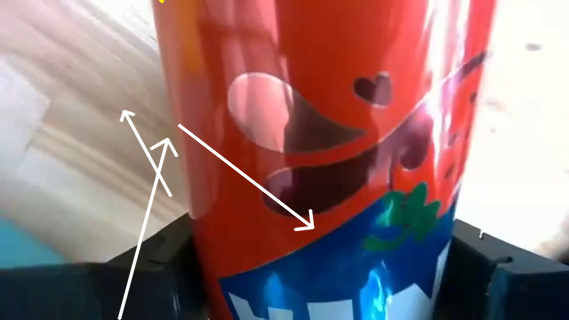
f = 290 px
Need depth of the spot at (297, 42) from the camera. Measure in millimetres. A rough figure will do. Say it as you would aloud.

forty-nine millimetres

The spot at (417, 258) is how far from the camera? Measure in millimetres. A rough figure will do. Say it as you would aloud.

sixty-three millimetres

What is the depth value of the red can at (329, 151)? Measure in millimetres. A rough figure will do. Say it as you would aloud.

fifty-four millimetres

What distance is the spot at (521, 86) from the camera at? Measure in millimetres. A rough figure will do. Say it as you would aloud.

one hundred twenty-one millimetres

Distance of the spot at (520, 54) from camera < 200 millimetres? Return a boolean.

true

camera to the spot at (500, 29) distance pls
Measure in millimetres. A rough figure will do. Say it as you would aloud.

one hundred eleven millimetres

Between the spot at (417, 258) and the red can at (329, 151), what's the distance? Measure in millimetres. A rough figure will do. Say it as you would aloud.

thirty-three millimetres

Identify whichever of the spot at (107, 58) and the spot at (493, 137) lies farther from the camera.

the spot at (493, 137)

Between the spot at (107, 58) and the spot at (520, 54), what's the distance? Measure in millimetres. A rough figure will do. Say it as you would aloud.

one hundred fifty-nine millimetres

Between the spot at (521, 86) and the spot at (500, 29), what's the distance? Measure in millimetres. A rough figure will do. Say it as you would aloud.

twenty-eight millimetres

